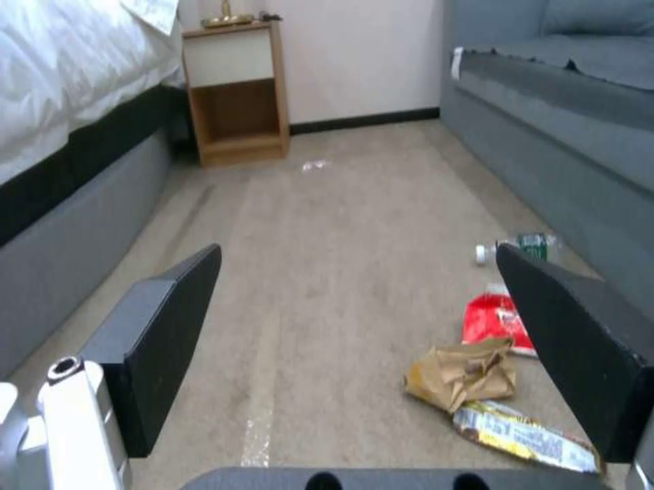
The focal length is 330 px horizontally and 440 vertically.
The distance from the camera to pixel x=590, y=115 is 70.7 cm.
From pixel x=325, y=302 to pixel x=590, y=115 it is 64.5 cm.
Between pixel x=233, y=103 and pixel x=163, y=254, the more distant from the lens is pixel x=233, y=103.
